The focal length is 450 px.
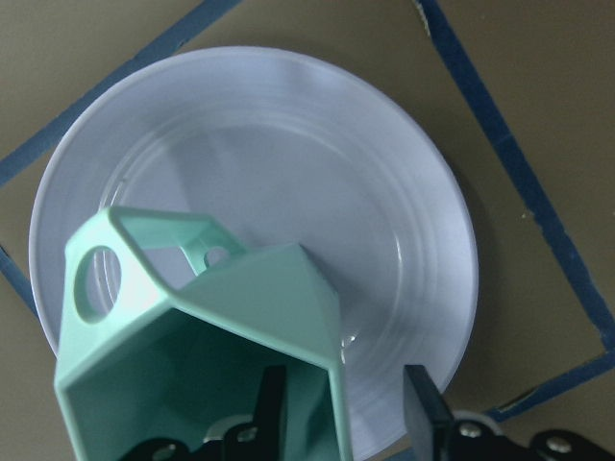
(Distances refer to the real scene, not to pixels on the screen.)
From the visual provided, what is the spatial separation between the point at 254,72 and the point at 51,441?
0.781 ft

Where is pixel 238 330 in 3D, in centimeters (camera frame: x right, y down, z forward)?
(-1.8, 2.4, 11.0)

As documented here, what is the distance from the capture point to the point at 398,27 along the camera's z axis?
0.624 ft

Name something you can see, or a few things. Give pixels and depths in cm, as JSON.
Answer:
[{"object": "mint-green cup", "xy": [241, 318], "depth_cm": 11.3}, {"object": "lavender plate", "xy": [317, 145], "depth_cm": 20.0}]

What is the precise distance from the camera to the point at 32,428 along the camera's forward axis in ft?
0.84

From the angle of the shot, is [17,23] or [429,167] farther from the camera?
[17,23]

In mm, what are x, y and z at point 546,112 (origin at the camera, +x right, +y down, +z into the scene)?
(102, -52, 193)

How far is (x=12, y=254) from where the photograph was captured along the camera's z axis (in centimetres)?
23.2

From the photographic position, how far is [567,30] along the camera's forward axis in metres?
0.18

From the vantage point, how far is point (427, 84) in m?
0.20

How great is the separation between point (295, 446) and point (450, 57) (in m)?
0.17

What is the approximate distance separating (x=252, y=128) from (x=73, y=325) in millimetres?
113

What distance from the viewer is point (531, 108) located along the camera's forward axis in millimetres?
193

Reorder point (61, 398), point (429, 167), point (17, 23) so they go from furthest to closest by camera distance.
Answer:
point (17, 23) → point (429, 167) → point (61, 398)

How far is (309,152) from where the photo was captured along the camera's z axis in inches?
7.94

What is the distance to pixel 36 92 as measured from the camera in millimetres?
211

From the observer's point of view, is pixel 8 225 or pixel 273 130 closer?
pixel 273 130

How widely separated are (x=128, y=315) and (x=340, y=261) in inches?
4.57
